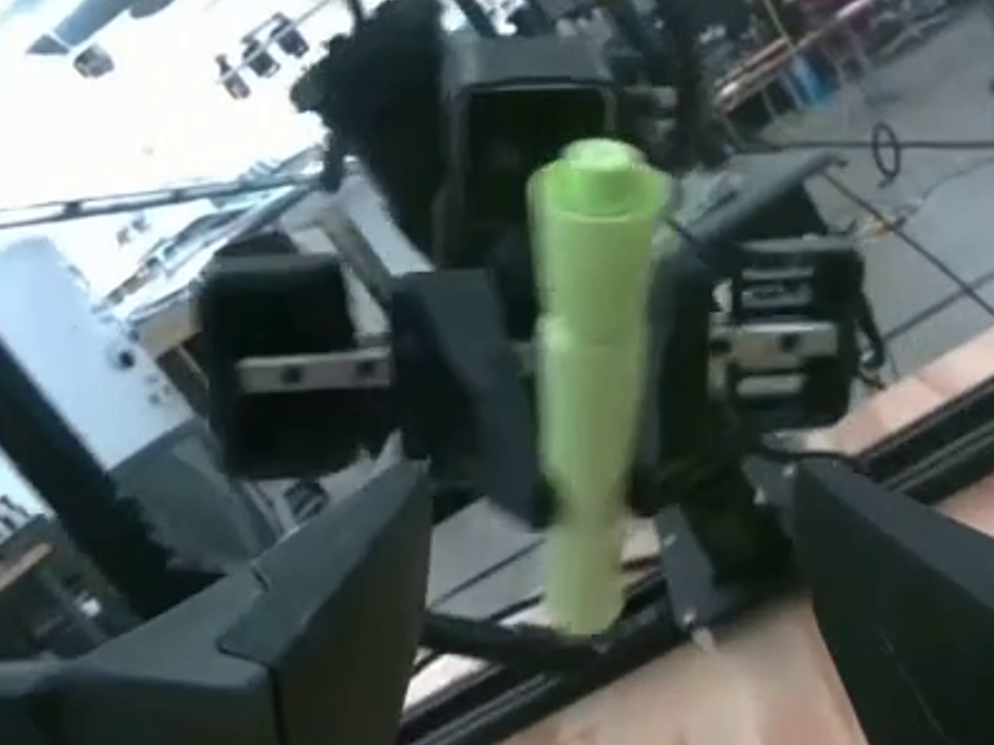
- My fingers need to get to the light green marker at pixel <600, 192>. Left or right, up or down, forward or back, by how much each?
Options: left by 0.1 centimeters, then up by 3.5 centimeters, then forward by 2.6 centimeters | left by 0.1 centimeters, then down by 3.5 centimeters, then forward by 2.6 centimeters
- left by 0.1 centimeters, then up by 3.5 centimeters, then forward by 2.6 centimeters
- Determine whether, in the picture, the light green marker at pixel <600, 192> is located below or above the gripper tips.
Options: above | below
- above
